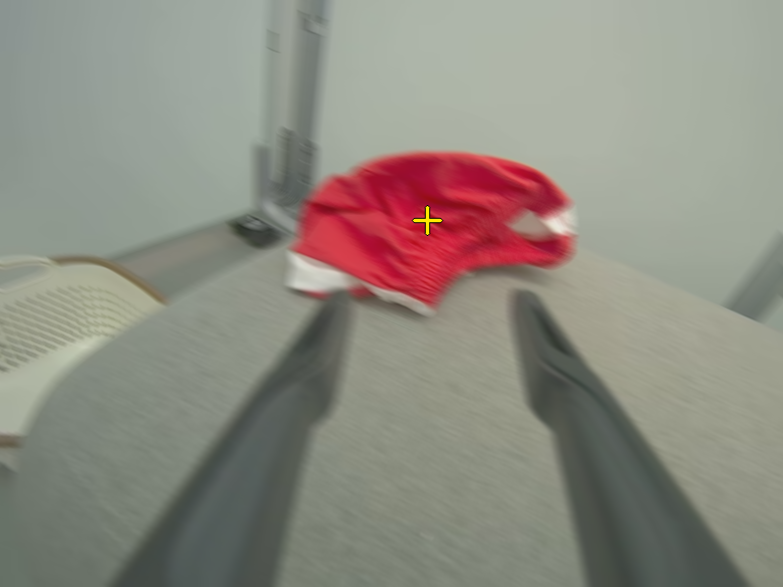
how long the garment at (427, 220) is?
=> 24.1 cm, roughly.
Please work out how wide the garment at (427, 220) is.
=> Close to 12.9 cm.
